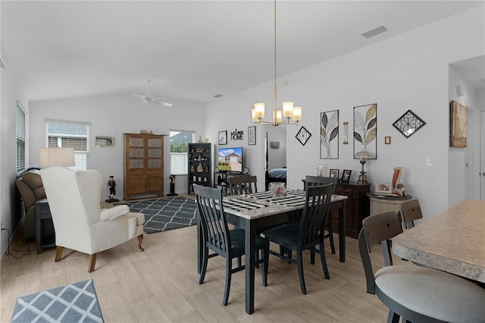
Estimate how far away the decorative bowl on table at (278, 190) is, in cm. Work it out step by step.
Opposite edges: (268, 190), (286, 190)
True span ≈ 20.2 cm
Apparent span = 286 - 268 = 18 px
Focal length ≈ 250 px
Depth = focal length × true span / apparent span = 250 × 20.2 / 18 = 280.6 cm
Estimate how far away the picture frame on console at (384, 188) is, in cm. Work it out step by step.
Opposite edges: (375, 187), (392, 188)
True span ≈ 25.7 cm
Apparent span = √((392 - 375)² + (188 - 187)²) = 17 px
Depth = focal length × true span / apparent span = 250 × 25.7 / 17 = 377.9 cm
